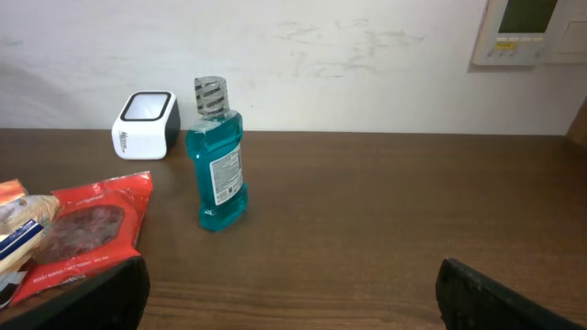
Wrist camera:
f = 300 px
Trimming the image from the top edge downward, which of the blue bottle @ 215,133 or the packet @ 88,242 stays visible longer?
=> The packet.
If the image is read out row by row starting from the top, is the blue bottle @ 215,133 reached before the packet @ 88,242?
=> Yes.
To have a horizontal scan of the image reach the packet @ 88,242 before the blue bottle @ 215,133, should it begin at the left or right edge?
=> Left.
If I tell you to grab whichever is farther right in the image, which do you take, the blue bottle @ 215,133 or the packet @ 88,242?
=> The blue bottle.
